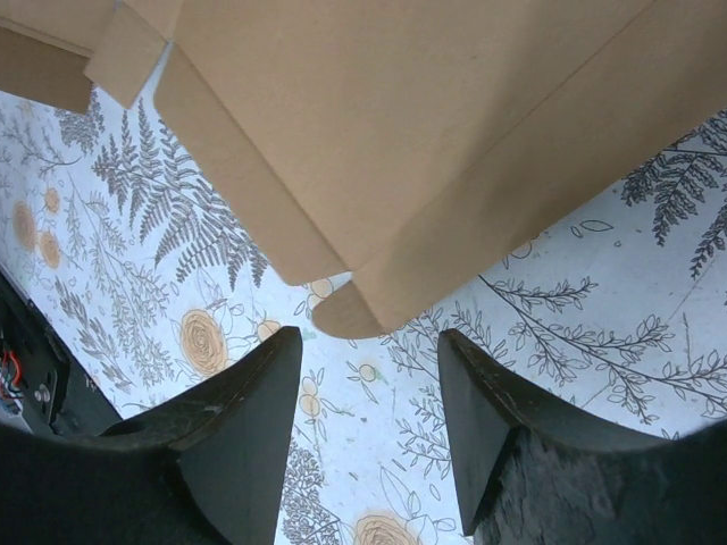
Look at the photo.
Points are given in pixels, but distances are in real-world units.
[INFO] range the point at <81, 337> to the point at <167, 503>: 35.8 cm
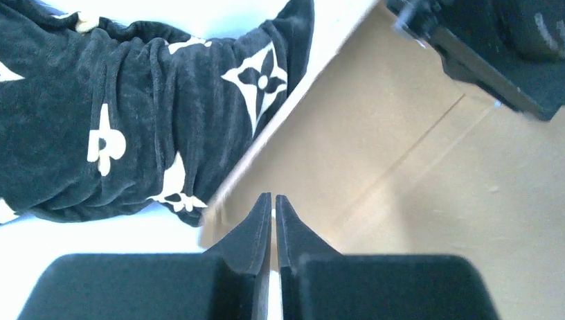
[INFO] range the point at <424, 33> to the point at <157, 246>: 61.0 cm
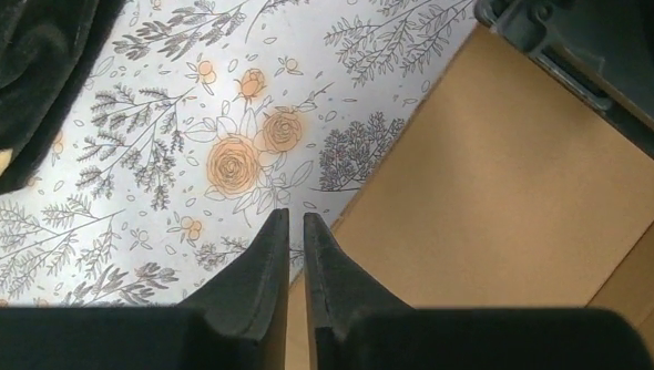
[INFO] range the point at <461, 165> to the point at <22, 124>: 31.2 cm
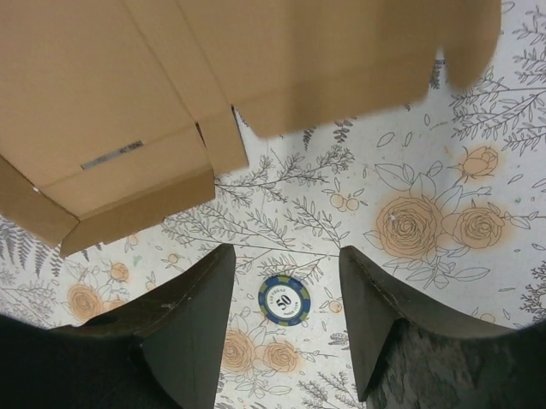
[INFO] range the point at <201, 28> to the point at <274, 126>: 7.2 cm
